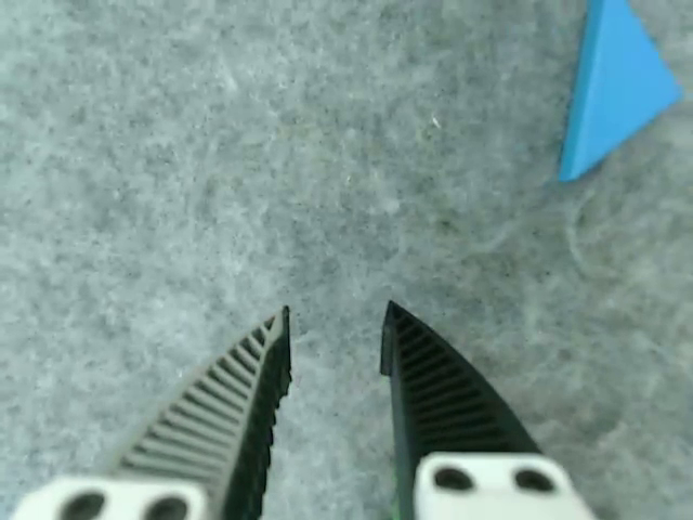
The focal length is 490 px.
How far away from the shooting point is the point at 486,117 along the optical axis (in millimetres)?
129

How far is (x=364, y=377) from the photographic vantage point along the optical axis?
14.1 centimetres

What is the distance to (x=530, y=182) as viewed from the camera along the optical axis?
132 mm

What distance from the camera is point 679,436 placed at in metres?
0.15

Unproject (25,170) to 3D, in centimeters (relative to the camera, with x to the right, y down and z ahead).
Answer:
(-8.3, -2.3, 12.8)

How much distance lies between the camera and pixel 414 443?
3.31 inches

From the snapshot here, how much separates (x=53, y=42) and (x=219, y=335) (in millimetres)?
86

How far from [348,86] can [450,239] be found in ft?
0.16

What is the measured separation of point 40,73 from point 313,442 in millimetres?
123

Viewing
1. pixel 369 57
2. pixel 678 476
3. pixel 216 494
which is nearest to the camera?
pixel 216 494

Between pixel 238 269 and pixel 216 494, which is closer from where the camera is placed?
pixel 216 494

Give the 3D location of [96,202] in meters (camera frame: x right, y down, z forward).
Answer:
(-0.065, -0.015, 0.130)

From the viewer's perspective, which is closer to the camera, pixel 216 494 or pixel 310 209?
pixel 216 494

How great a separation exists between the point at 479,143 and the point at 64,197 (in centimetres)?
11.0

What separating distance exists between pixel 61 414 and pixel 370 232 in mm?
103

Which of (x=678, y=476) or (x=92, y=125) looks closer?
(x=92, y=125)

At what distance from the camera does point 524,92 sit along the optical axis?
128mm

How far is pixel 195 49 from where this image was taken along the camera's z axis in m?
0.12

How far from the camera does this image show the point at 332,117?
128 mm

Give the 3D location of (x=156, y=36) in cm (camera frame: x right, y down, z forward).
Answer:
(-4.7, -5.6, 12.3)

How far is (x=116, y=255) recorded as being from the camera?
133mm

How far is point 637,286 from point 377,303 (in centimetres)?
7.3

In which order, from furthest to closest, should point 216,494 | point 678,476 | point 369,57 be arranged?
point 678,476 → point 369,57 → point 216,494
